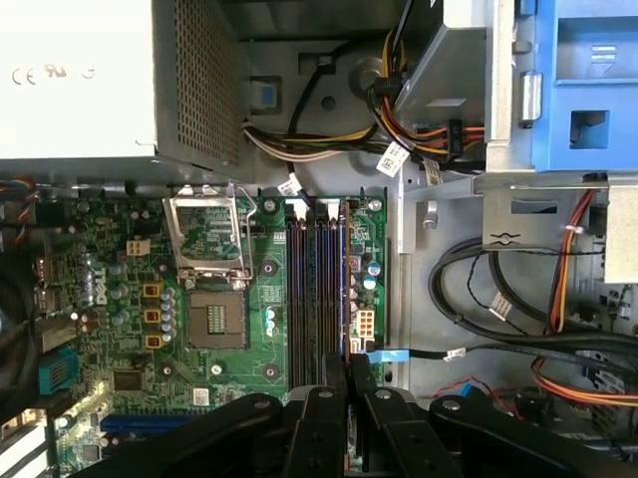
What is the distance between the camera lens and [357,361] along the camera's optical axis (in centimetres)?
15.2

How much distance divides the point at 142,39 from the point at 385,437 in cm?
13.6

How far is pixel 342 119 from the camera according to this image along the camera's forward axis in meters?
0.274

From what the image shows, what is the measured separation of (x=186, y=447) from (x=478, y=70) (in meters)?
0.163

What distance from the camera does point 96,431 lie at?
29.1 centimetres

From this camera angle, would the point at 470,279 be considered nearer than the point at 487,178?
No

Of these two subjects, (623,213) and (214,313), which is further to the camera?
(214,313)

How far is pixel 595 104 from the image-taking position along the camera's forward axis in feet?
0.364

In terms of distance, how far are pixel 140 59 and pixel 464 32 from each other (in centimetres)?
10.3

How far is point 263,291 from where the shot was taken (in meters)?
0.277

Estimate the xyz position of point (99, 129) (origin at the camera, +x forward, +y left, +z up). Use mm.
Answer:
(128, 72, 37)

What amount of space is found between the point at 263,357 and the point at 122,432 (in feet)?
0.387

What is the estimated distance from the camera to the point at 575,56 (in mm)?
115

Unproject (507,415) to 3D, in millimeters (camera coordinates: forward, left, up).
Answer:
(99, -47, -44)

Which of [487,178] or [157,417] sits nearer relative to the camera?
[487,178]

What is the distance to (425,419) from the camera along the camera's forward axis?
0.338ft

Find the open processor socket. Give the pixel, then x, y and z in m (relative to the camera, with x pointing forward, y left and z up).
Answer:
(216,319), at (0.279, 0.073, -0.054)

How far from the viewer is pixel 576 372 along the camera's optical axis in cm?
28.8
